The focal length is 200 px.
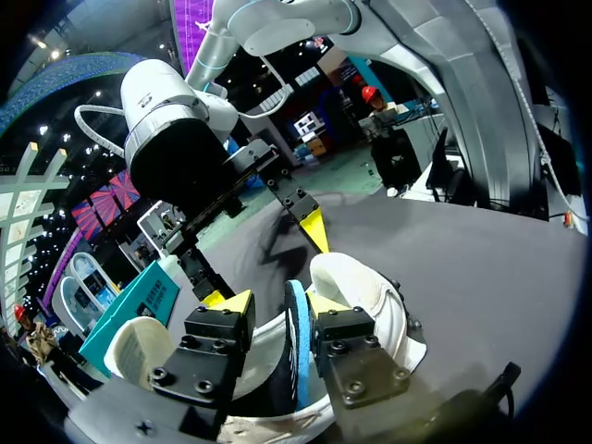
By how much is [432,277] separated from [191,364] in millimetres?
219

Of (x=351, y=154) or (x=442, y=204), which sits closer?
(x=442, y=204)

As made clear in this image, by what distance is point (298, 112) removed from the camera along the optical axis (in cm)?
516.6

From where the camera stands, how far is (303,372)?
67 millimetres

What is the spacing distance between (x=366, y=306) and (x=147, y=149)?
151 mm

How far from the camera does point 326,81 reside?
4273mm

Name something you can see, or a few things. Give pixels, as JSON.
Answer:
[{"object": "insole", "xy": [293, 343]}]

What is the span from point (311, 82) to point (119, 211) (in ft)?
22.506

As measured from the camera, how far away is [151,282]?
18.80 inches

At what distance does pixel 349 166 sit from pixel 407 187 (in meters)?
1.868

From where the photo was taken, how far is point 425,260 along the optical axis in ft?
0.604

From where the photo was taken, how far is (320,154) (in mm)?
5188

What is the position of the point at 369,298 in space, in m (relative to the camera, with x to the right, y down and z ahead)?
(0.043, 0.040, 0.091)

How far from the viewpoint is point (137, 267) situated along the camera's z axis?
4.151 m

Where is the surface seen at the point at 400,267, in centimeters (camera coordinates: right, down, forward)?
(13.5, 5.6, 20.2)

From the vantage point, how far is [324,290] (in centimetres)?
12.4

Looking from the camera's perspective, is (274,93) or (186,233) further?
(274,93)
